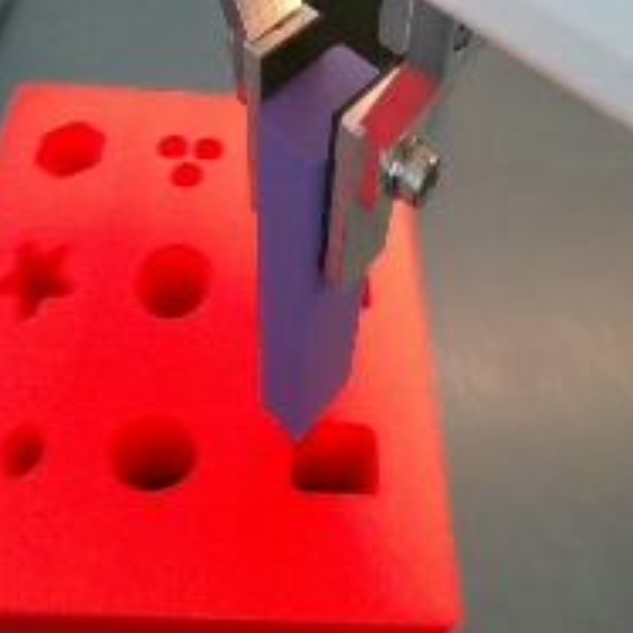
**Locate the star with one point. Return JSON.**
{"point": [28, 286]}

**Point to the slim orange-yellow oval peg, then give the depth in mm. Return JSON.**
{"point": null, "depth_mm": null}

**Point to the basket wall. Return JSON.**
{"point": null}

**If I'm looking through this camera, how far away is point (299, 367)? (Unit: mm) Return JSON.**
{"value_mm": 165}

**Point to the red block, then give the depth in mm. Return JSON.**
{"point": [62, 536], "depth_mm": 194}

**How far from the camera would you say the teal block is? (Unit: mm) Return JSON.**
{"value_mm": null}

